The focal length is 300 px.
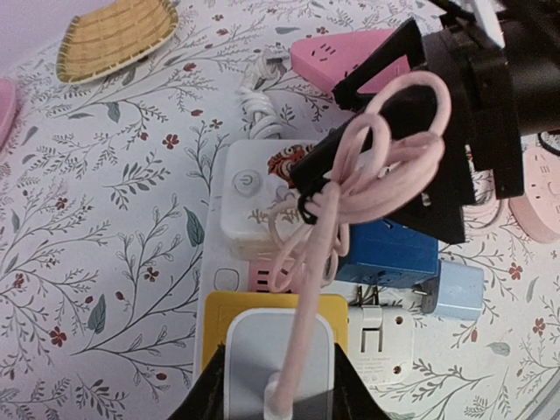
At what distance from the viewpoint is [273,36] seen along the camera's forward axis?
1.067 feet

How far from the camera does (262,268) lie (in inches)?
6.51

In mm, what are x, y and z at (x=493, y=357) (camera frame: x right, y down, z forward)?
(182, 128, 184)

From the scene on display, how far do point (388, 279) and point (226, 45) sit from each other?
30.8 centimetres

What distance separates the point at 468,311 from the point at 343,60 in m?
0.245

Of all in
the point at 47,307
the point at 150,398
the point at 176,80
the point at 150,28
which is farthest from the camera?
the point at 150,28

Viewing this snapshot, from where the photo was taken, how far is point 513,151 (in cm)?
8.5

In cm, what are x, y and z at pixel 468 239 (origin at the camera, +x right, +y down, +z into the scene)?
(16.9, 2.9, 22.6)

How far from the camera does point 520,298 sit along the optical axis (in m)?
0.202

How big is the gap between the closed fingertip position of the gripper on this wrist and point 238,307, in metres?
0.027

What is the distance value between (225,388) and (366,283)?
15.7 centimetres

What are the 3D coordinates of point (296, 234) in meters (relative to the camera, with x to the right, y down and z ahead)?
(0.008, 0.013, 0.132)

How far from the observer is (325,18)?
344mm

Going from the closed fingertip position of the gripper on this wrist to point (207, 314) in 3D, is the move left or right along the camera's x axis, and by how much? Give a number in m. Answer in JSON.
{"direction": "left", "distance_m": 0.028}

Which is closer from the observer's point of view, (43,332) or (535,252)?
(43,332)

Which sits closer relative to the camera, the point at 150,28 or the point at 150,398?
the point at 150,398

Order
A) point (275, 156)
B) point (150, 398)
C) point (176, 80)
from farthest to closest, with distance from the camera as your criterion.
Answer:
point (176, 80)
point (150, 398)
point (275, 156)

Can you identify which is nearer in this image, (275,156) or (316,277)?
(316,277)

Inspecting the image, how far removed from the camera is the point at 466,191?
0.285 ft

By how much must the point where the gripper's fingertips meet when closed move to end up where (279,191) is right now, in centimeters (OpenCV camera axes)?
(0.1, -5.9, 5.1)

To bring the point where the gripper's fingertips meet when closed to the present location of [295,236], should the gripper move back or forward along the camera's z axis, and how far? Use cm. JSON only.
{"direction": "forward", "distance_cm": 3.9}

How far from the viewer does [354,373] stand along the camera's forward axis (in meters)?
0.072

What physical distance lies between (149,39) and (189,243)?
270 millimetres

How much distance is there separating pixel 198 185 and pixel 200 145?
0.135ft

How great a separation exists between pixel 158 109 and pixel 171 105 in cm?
1.4

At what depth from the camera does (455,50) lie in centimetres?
8.1

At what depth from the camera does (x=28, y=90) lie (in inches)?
12.15
